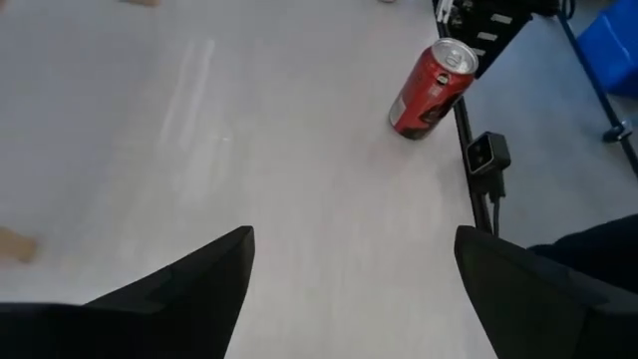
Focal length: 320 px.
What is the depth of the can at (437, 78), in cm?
37.0
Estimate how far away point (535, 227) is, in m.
1.450
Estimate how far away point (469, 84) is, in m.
0.355
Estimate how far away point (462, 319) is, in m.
0.347
